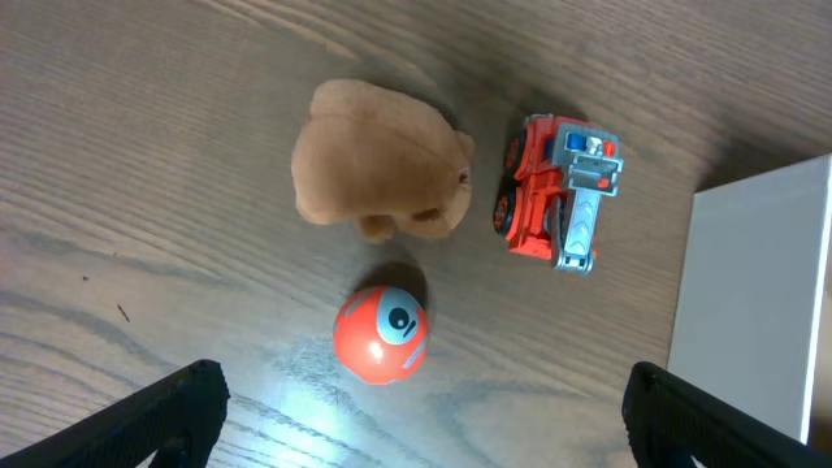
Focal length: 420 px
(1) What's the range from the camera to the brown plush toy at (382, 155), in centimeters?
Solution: 21.4 cm, roughly.
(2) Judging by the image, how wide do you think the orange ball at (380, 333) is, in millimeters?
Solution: Something like 55 mm.
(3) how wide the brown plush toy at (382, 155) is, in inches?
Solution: It measures about 4.0 in.
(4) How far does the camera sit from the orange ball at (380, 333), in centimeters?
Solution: Its depth is about 23.5 cm.
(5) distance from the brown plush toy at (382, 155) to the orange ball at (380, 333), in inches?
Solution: Best guess: 3.8 in.
